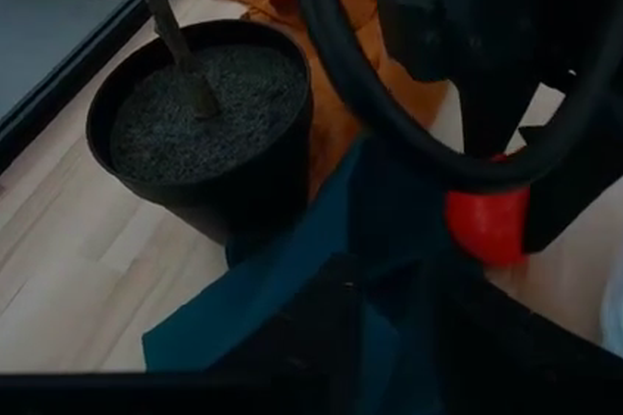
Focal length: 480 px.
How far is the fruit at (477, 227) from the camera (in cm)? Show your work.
Actual span ≈ 4.0 cm
Endpoints: (448, 227), (525, 227)
Apparent span = 525 - 448 = 77 px
Depth = focal length × actual span / apparent span = 480 × 4.0 / 77 = 24.9 cm
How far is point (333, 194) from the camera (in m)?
0.24
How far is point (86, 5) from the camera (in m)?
2.21
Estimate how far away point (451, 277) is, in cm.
9.1
